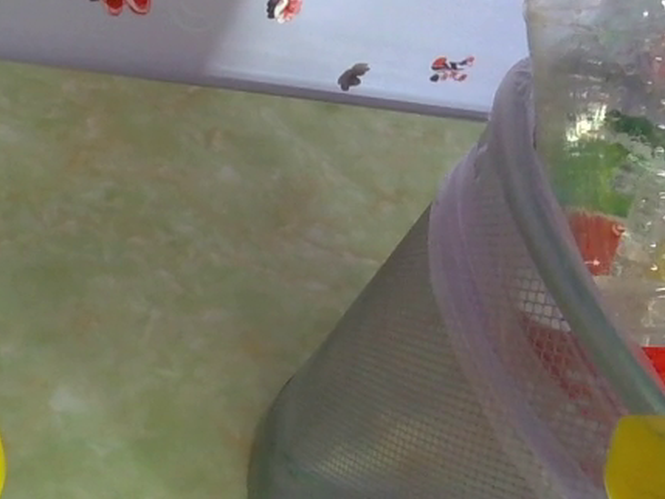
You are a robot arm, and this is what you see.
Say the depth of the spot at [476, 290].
21 cm
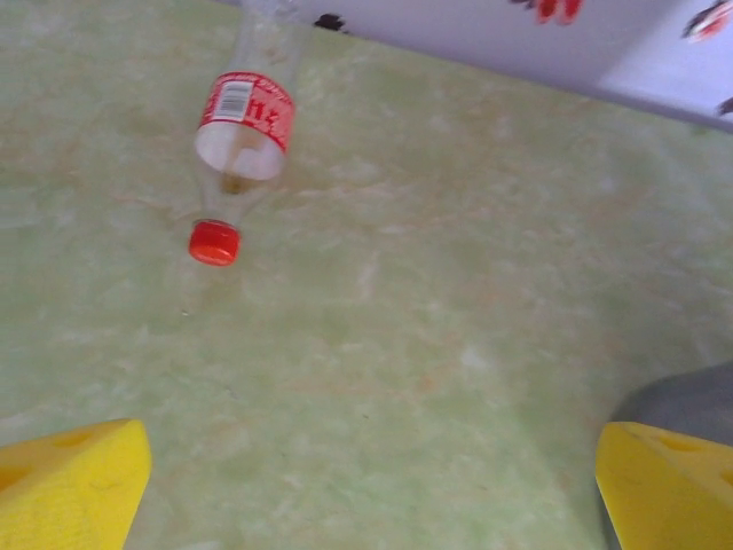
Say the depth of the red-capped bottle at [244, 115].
29 cm
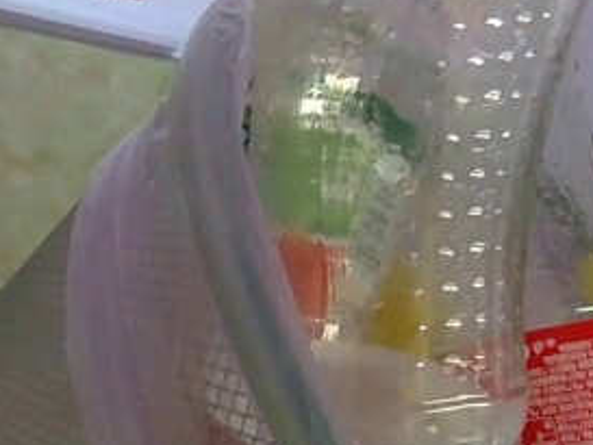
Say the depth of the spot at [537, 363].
24 cm
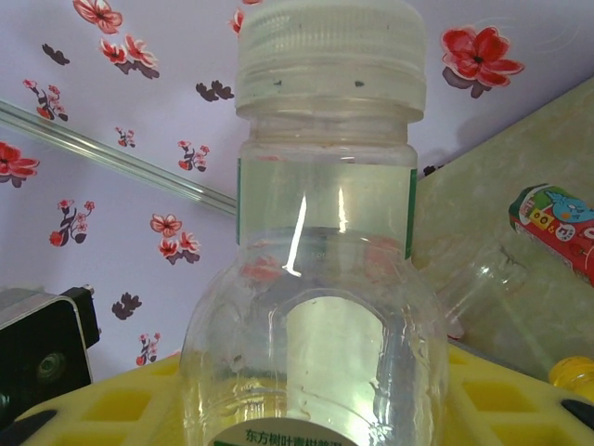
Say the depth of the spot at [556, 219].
35 cm
